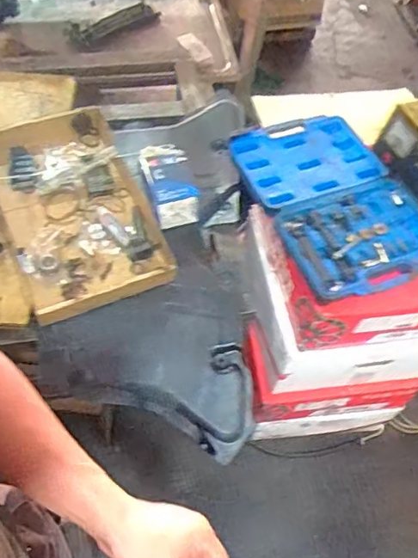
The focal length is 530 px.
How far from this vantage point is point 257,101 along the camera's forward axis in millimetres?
1371

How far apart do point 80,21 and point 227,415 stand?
1644 millimetres

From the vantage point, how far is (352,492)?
1.58m

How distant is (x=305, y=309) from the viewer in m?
1.04

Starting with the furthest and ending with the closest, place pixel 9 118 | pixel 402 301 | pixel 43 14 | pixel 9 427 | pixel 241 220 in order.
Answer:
pixel 43 14 > pixel 9 118 > pixel 241 220 > pixel 402 301 > pixel 9 427

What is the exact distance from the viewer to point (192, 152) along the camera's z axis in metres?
1.47

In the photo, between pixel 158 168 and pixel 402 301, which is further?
pixel 158 168

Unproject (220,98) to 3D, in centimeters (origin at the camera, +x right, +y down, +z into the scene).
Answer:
(3.2, -50.0, 150.4)

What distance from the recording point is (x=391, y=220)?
1.09 meters

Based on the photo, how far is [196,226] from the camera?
1290 mm

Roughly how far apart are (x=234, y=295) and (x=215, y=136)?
497 mm

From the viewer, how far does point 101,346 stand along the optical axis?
1132 mm

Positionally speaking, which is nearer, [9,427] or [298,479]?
[9,427]

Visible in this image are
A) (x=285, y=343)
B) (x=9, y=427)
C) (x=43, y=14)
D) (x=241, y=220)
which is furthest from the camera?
(x=43, y=14)

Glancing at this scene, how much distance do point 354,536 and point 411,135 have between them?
1131mm

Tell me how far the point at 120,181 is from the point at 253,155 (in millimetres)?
344

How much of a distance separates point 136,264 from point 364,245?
0.49 meters

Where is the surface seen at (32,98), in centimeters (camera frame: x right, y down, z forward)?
(-50.9, -51.8, 154.2)

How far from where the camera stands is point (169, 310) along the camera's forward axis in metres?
1.18

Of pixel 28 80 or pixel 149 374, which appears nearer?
pixel 149 374

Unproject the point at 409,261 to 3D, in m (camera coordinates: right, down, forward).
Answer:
(0.387, -0.032, 1.034)

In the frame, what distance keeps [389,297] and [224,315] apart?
0.35 metres

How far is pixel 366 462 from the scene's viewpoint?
162.2 centimetres
